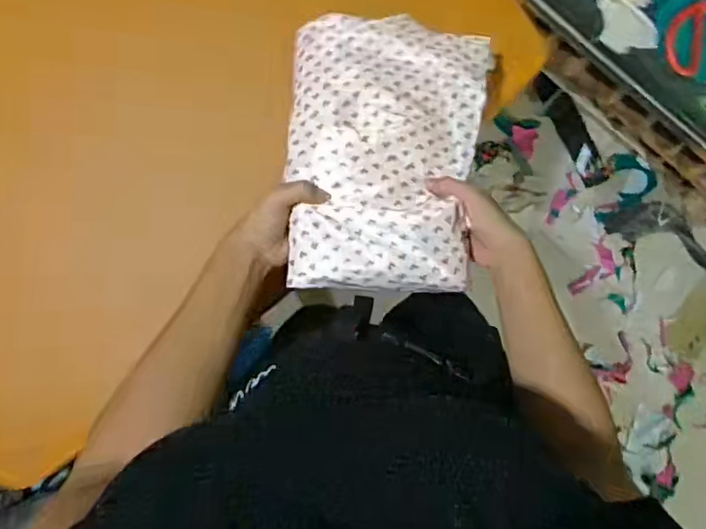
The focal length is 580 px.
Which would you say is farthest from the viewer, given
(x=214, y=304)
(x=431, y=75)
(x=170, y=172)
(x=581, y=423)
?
(x=170, y=172)

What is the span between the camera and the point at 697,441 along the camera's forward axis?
135.6 cm

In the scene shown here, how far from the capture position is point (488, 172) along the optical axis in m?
1.365

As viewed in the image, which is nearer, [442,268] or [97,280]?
[442,268]

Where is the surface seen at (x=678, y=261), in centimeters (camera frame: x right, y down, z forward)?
(82.6, -0.6, 136.7)

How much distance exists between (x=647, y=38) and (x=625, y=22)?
0.129ft

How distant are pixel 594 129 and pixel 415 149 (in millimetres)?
1017

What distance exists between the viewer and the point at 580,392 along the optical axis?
0.450 m

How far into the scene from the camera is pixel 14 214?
2.118 feet

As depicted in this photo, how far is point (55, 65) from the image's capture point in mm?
640

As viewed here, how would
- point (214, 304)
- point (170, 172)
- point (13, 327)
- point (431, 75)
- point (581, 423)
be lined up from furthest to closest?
point (170, 172) > point (13, 327) > point (431, 75) > point (214, 304) > point (581, 423)

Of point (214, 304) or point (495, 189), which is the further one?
point (495, 189)

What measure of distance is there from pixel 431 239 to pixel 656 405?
3.830 ft

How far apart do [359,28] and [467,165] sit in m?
0.176

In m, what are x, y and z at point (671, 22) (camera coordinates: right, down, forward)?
(0.444, -0.338, 0.731)

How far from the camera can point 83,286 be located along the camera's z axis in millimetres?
702

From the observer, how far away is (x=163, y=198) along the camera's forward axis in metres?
0.748

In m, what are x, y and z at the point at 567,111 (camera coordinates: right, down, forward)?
(0.525, -0.374, 1.329)

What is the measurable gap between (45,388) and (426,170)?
0.474 meters

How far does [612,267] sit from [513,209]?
0.295 meters

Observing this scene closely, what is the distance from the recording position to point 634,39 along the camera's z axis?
0.741 m

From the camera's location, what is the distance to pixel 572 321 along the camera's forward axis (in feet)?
4.533
